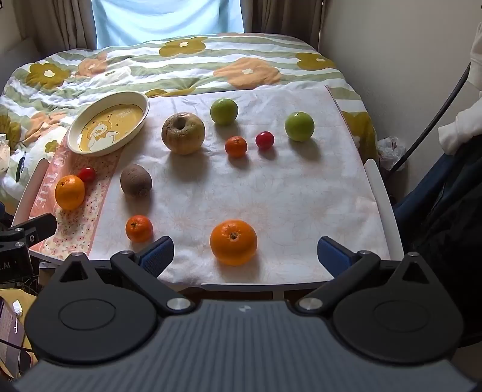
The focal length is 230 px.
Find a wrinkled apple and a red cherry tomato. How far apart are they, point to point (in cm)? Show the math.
Wrinkled apple: at (183, 133), depth ≈ 33.5 cm
Red cherry tomato: at (86, 174), depth ≈ 32.6 cm
Gap in the image plane ≈ 19.2 cm
Depth gap = 33.5 − 32.6 = 0.9 cm
Distance = √(gap in the image plane² + depth gap²) = √(19.2² + 0.9²) = 19.2 cm
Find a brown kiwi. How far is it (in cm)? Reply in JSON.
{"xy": [136, 181], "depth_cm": 30.7}
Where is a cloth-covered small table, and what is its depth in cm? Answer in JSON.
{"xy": [301, 211], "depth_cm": 32.6}
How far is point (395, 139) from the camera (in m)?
0.787
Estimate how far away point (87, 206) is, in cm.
31.5
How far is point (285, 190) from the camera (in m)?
0.345
